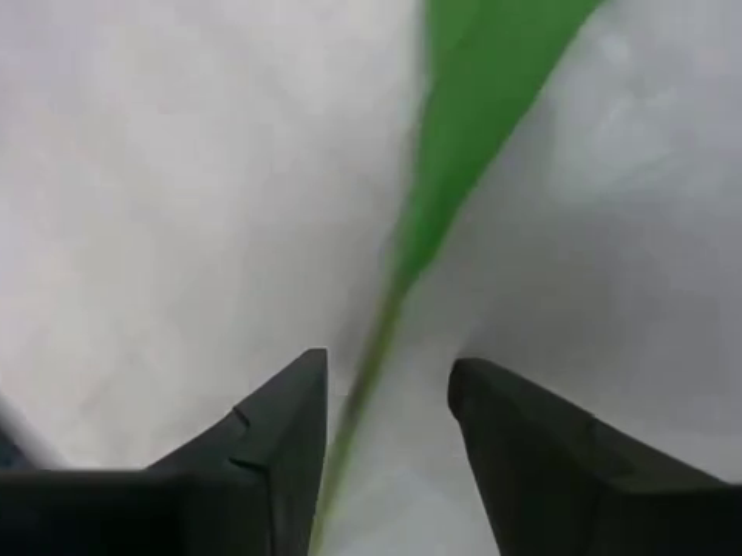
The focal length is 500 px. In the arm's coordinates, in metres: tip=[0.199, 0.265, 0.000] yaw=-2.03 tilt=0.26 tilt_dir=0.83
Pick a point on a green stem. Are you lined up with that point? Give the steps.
Green stem: pixel (387, 317)
Going straight down, the gripper lands at: (400, 361)
Offset right in the picture ≈ -0.004 m
Offset up in the picture ≈ 0.009 m
Picture right, in the arm's axes = (cos(yaw), sin(yaw)) = (cos(-2.03), sin(-2.03)) = (-0.443, -0.896)
Picture up, in the arm's axes = (-sin(yaw), cos(yaw)) = (0.896, -0.443)
Move = offset right × picture right + offset up × picture up = -0.004 × (-0.443, -0.896) + 0.009 × (0.896, -0.443) = (0.010, 0.000) m
Target = tip + move = (0.199, 0.265) + (0.010, 0.000) = (0.209, 0.265) m
Length of the move = √(0.010² + 0.000²) = 0.010 m
Lined up (within 0.02 m)? 0.010 < 0.02, so yes
